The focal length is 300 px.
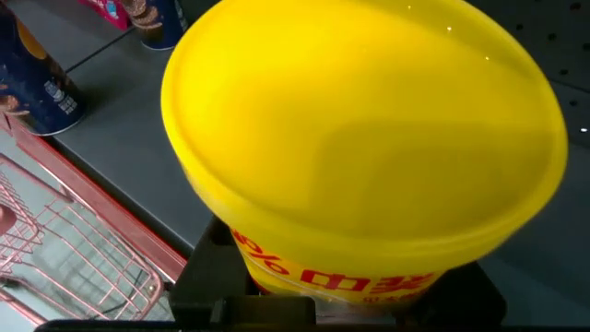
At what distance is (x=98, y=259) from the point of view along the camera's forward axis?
1.122 metres

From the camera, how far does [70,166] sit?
0.959 ft

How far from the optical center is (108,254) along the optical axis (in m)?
1.125

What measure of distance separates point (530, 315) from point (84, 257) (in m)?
1.354

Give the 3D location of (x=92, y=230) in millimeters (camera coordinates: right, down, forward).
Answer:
(-786, 251, 1165)

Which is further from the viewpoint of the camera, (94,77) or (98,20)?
(98,20)

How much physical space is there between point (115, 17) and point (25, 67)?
180 mm

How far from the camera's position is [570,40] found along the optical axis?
0.791 ft

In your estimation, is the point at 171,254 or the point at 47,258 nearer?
the point at 171,254

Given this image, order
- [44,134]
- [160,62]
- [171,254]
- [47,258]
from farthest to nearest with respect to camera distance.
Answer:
[47,258] > [160,62] > [44,134] > [171,254]

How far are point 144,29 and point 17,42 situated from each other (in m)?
0.125

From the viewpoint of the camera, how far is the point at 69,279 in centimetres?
111.1

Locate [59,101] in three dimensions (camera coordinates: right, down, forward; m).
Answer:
(-0.232, -0.062, 0.296)

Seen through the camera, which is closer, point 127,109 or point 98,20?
point 127,109

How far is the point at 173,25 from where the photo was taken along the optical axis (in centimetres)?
35.8

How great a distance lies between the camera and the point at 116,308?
3.457ft

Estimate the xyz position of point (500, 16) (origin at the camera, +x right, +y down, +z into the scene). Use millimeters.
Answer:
(173, -127, 258)

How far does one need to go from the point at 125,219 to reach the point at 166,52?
8.54 inches

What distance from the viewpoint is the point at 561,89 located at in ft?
0.879

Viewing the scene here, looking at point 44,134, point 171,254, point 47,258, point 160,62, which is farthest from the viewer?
point 47,258

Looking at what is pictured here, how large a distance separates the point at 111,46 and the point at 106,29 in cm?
4.9

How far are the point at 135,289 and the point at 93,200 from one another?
95.5 centimetres

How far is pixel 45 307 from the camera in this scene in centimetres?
106.3
